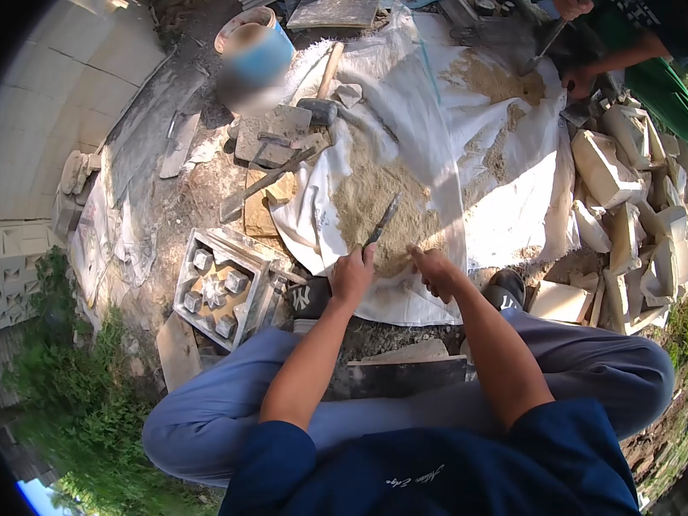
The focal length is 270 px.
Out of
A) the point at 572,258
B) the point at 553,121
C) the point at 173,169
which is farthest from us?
the point at 173,169

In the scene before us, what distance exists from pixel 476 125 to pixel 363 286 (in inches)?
19.34

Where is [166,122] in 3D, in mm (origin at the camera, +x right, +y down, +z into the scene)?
(-703, -532, 764)

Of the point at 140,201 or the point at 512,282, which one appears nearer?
the point at 512,282

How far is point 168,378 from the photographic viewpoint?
25.75 inches

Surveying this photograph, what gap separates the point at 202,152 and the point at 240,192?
241 mm

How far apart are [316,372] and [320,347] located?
45 mm

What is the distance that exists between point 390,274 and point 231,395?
1.402 feet

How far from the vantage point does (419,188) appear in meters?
0.604

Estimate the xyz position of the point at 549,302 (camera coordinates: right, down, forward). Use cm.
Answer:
(53.1, 11.3, 52.8)

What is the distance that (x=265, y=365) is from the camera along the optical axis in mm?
444

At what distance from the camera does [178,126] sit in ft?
2.410

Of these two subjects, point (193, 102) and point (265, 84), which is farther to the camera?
point (193, 102)

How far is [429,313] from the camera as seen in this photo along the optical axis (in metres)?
0.581

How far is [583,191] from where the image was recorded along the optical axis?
1.536 feet

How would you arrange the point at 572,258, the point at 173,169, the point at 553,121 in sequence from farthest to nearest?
the point at 173,169
the point at 572,258
the point at 553,121

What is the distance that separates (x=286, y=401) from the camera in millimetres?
344

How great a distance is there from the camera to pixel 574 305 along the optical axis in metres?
0.505

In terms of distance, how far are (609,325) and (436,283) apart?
66.4 cm

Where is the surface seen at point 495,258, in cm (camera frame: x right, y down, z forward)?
(36.7, -0.2, 56.9)

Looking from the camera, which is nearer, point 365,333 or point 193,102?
point 365,333

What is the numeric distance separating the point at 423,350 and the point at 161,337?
0.860 m

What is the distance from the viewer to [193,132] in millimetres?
713
